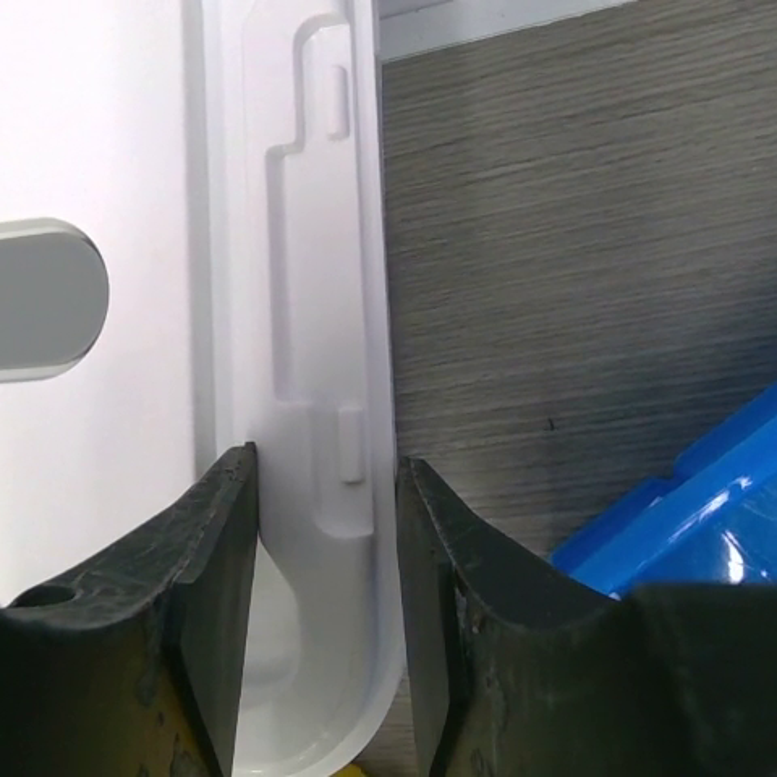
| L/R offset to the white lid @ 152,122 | 40 millimetres to the left |
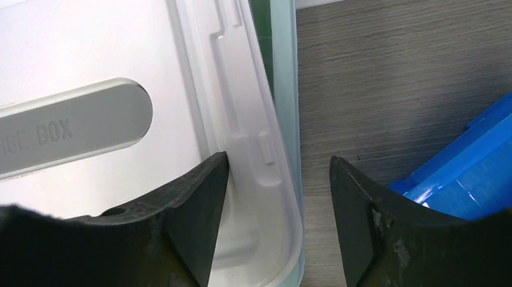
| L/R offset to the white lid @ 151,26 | 74 millimetres to the left |
